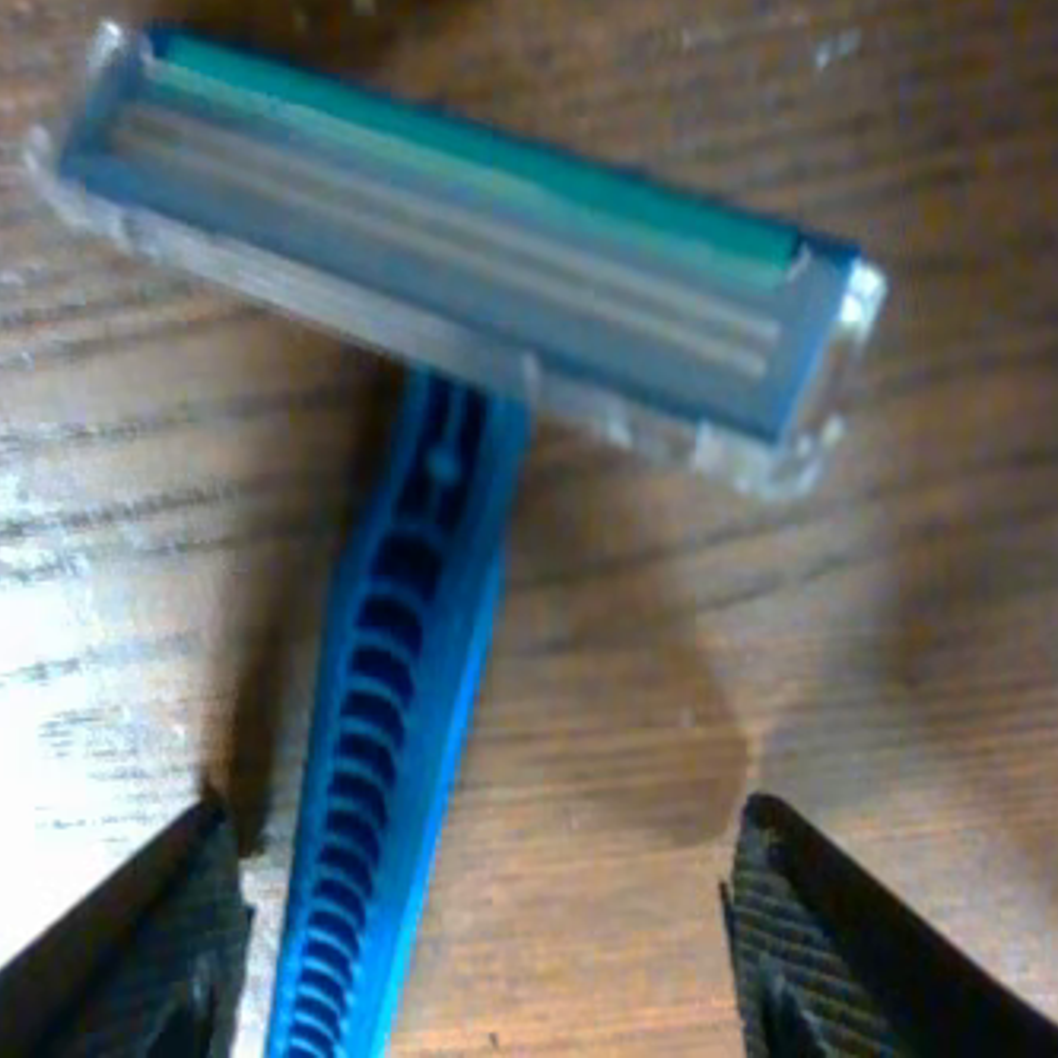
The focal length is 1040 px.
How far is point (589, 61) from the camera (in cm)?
6.2
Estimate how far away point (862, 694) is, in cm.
9.1
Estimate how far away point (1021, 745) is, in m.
0.096
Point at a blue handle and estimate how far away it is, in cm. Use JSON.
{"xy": [424, 560], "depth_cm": 7.5}
